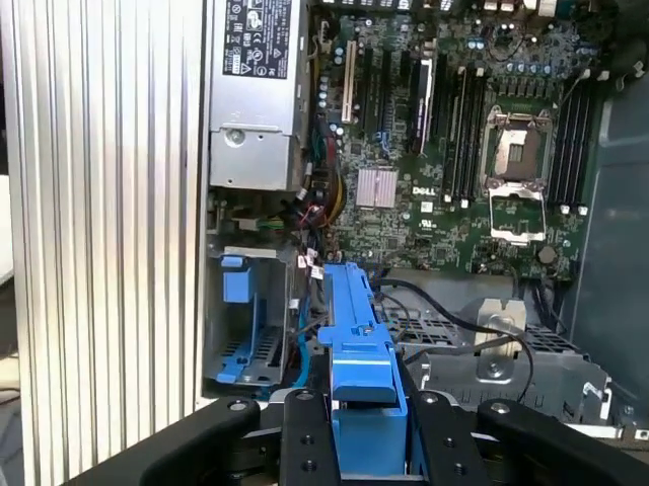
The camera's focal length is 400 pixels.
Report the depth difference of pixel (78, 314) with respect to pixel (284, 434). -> 43.2 cm
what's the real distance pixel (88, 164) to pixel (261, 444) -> 52.4 cm
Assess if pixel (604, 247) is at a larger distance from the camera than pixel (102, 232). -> nope
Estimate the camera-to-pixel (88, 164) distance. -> 51.4 cm
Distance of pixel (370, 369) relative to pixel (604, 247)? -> 43.4 cm
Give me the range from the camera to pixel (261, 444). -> 10.7 cm
